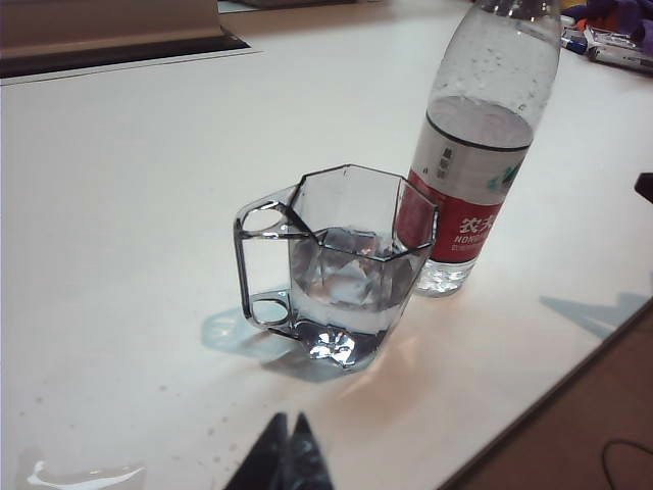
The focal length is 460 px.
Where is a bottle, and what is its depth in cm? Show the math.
Position in the image: (497, 70)
Opposite edges: (424, 125), (524, 158)
Span in pixels = √((524 - 424)² + (158 - 125)²) = 105 px
Physical span ≈ 5.9 cm
Distance from the camera = focal length × physical span / span in pixels = 460 × 5.9 / 105 = 25.8 cm
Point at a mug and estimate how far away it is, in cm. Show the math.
Position in the image: (357, 225)
Opposite edges: (286, 336), (364, 167)
Span in pixels = √((364 - 286)² + (336 - 167)²) = 186 px
Physical span ≈ 11.2 cm
Distance from the camera = focal length × physical span / span in pixels = 460 × 11.2 / 186 = 27.7 cm
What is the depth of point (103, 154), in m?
0.420
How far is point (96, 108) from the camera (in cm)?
47.6
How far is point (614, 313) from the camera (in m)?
0.357
